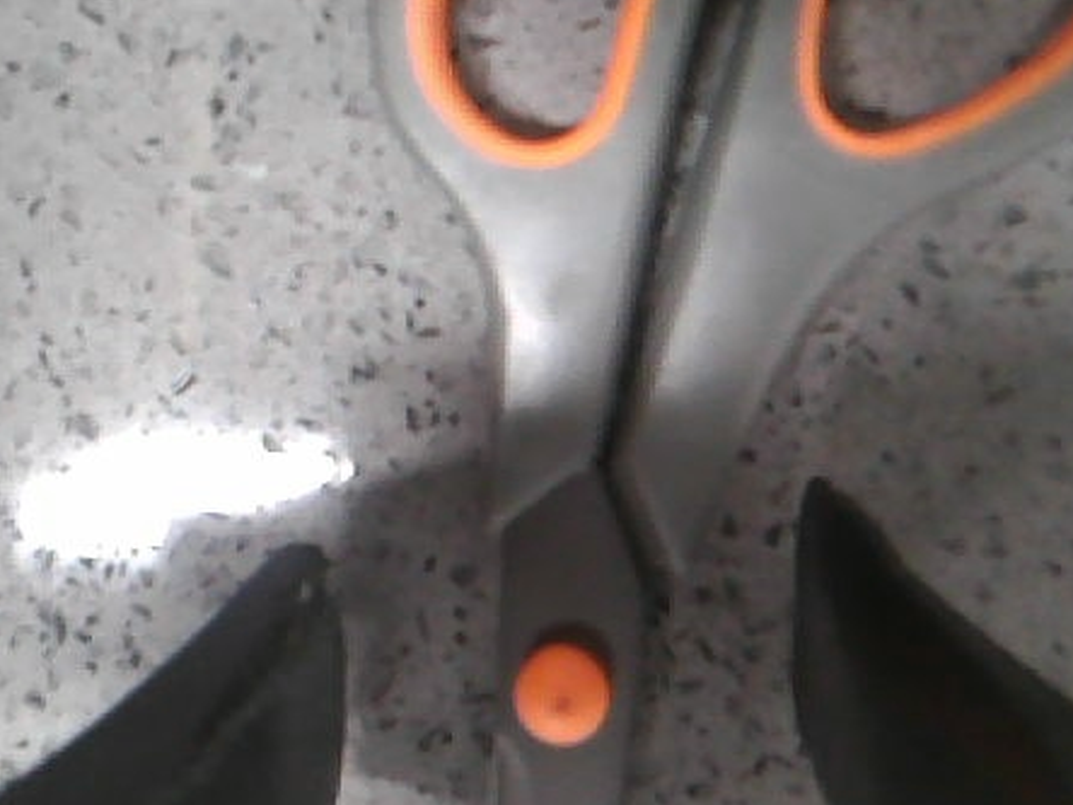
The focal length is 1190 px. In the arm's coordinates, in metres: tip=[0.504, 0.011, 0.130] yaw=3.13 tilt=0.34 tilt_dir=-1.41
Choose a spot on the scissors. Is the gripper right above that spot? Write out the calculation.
Scissors: at (641, 344)
Where the gripper would land: (585, 604)
Offset right in the picture: about 0.006 m
Offset up in the picture: about 0.026 m
Picture right, in the arm's axes = (cos(yaw), sin(yaw)) = (cos(3.13), sin(3.13)) = (-1.000, 0.012)
Picture up, in the arm's axes = (-sin(yaw), cos(yaw)) = (-0.012, -1.000)
Move = offset right * picture right + offset up * picture up = 0.006 * (-1.000, 0.012) + 0.026 * (-0.012, -1.000) = (-0.006, -0.026) m
Goal = tip + move = (0.504, 0.011) + (-0.006, -0.026) = (0.498, -0.015) m
Length of the move = sqrt((-0.006)^2 + (-0.026)^2) = 0.027 m
Lined up (within 0.02 m)? 0.027 >= 0.02, so no
